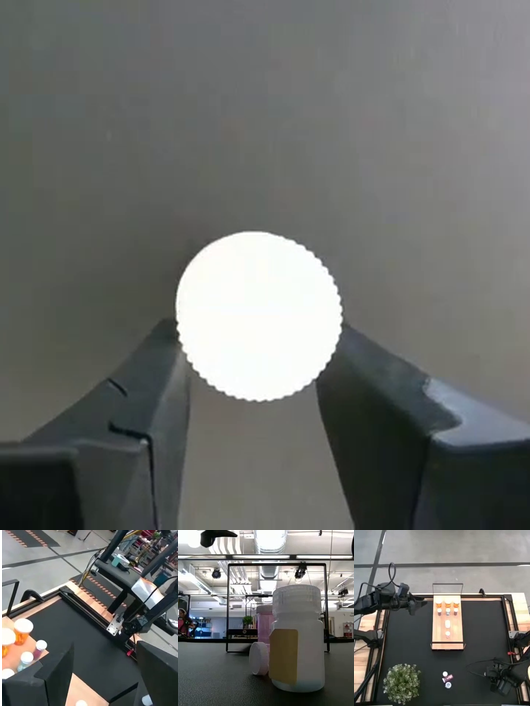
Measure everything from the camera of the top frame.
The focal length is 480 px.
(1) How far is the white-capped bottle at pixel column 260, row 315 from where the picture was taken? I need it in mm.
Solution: Roughly 89 millimetres
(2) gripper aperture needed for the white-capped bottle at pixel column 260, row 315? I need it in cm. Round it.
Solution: Roughly 3 centimetres
